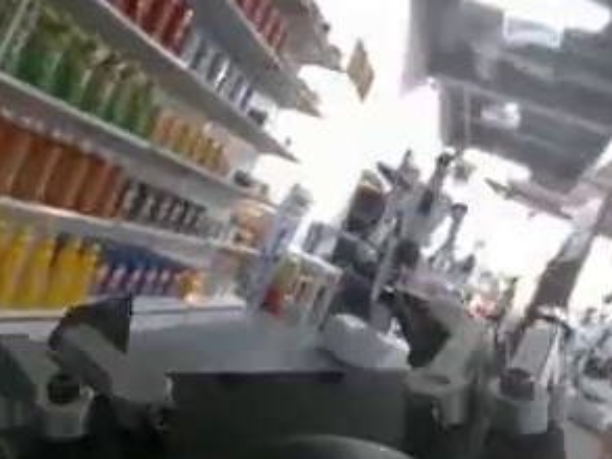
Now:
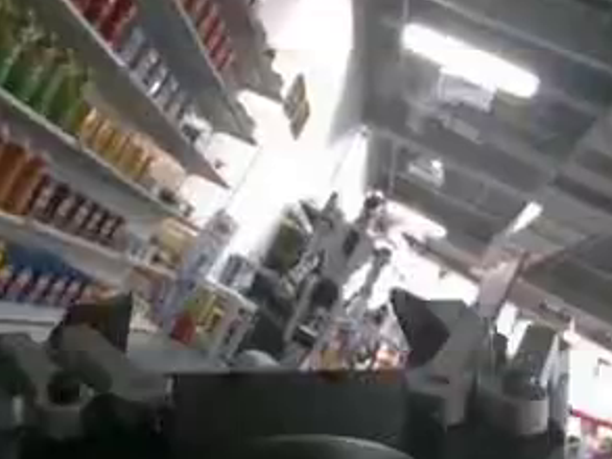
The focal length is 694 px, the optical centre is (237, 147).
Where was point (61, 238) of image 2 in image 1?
[149, 233]
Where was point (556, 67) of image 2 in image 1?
out of view
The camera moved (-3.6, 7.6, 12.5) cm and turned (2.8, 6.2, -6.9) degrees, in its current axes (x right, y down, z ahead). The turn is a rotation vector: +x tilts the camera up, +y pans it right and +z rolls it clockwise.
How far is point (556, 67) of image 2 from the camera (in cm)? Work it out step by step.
Match in image 1: out of view, so can't triangulate
Depth ≈ 624.5 cm
